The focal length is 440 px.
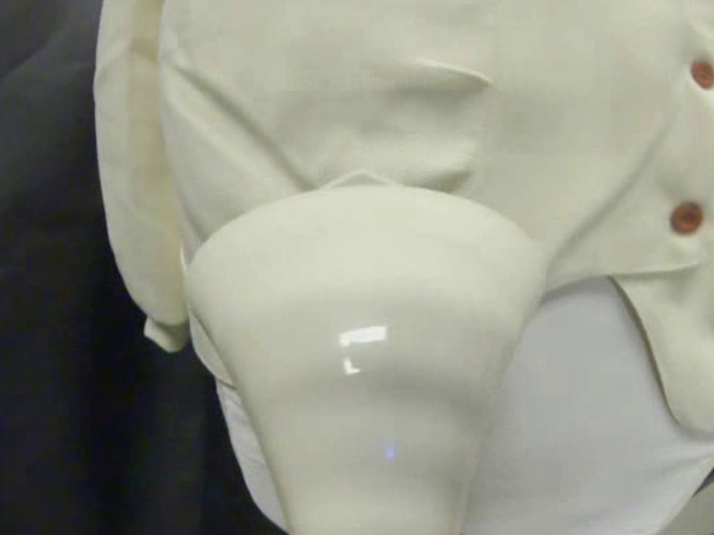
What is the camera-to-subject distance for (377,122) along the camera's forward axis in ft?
0.536

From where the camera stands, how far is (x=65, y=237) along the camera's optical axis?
0.935 feet

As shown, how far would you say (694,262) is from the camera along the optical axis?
0.156m

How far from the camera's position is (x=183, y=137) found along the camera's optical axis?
0.168 meters

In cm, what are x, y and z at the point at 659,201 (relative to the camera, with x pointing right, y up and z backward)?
(12.1, 3.9, -15.1)

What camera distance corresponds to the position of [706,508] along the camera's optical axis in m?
0.292

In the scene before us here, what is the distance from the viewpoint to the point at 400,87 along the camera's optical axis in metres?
0.156

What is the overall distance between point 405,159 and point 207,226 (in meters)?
0.088

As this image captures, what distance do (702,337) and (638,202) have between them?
0.091m

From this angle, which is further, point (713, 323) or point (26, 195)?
point (26, 195)

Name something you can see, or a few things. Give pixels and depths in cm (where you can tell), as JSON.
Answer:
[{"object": "cream garment steamer", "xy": [365, 394]}, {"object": "cream shirt", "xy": [455, 54], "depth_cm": 14.6}]

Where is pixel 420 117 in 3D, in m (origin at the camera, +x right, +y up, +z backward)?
(0.023, 0.067, -0.160)

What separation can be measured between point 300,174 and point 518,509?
0.865ft

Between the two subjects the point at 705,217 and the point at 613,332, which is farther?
the point at 613,332

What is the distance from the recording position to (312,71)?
15.5cm

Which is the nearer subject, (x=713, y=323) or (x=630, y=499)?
(x=713, y=323)

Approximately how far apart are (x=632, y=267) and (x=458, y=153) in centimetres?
9.2

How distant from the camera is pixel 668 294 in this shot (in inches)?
6.58
